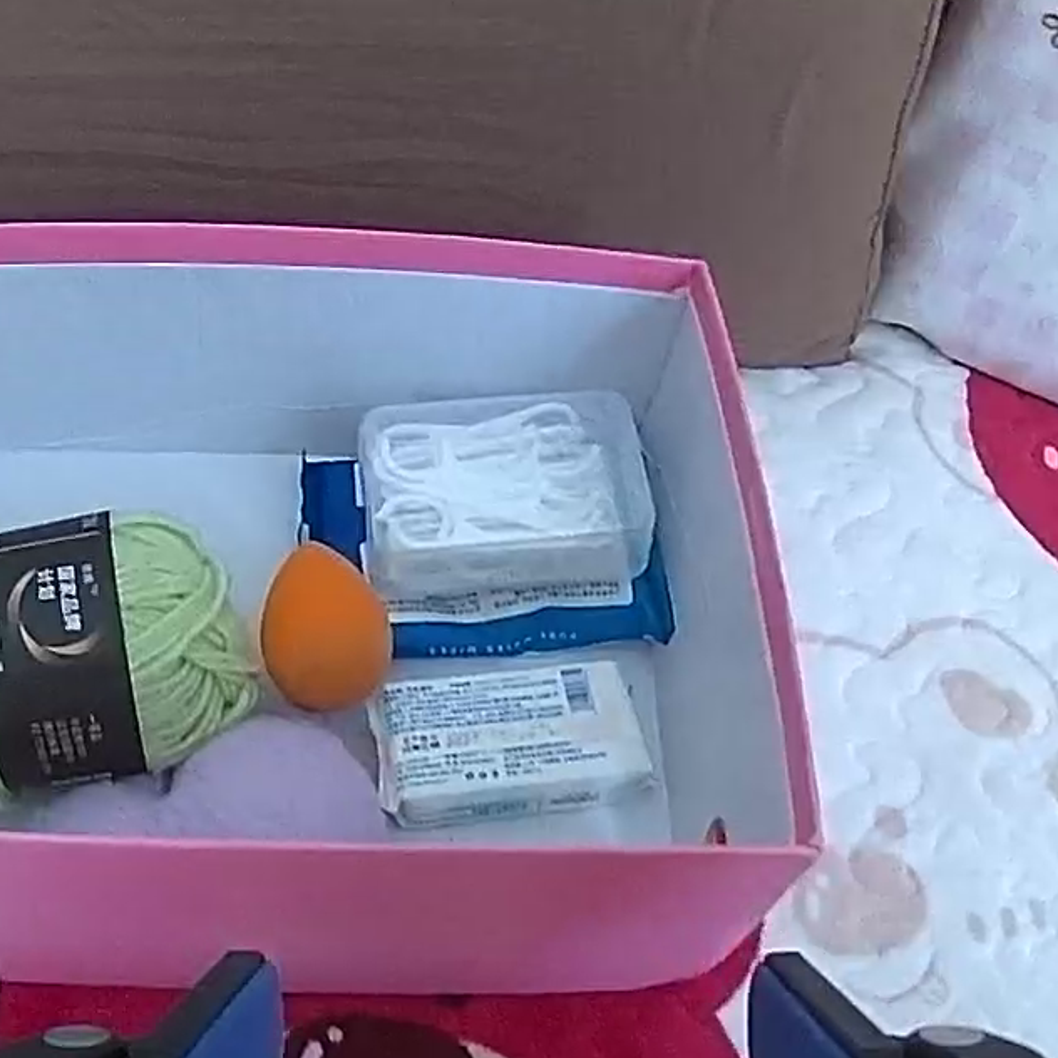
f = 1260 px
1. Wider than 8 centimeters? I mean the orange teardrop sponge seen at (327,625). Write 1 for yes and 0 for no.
0
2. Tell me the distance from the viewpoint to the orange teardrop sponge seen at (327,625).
37.2 centimeters
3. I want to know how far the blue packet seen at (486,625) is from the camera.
41.8 centimeters
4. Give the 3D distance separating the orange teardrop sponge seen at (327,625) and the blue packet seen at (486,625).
6.6 centimeters
